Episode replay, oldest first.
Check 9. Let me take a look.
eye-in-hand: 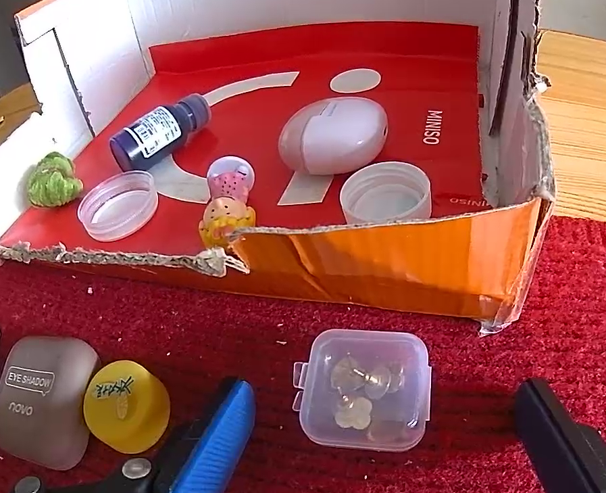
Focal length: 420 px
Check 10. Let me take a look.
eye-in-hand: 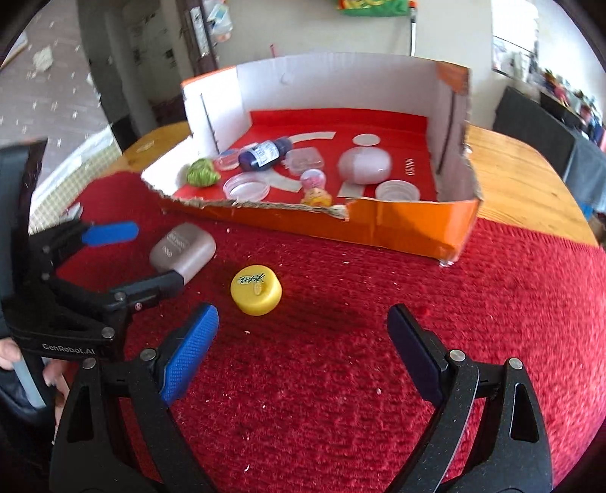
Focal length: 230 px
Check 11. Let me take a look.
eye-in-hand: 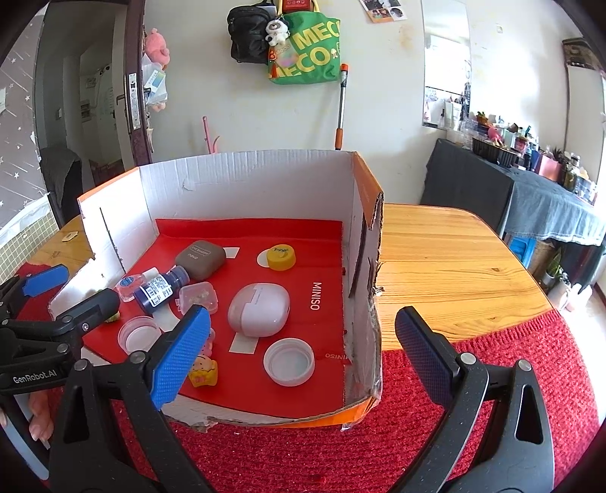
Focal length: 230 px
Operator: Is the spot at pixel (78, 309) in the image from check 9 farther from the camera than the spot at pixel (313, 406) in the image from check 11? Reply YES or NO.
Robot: YES
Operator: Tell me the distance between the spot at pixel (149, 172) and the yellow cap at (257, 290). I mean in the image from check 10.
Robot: About 18.1 cm
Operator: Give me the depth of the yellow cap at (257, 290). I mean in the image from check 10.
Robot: About 13.7 cm
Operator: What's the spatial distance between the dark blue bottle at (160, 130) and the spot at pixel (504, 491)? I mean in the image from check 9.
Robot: About 22.8 cm
